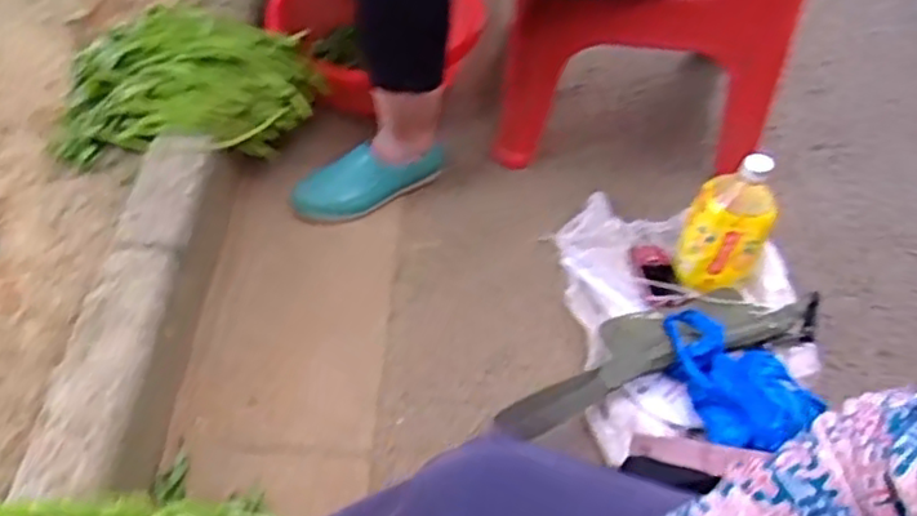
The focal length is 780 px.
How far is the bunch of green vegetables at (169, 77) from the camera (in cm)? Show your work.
Endpoints: (67, 94), (319, 77)
Actual size: about 37.1 cm
Apparent size = sqrt((319 - 67)^2 + (94 - 77)^2) = 253 px
Distance from the camera = focal length * actual size / apparent size = 780 * 37.1 / 253 = 114.4 cm
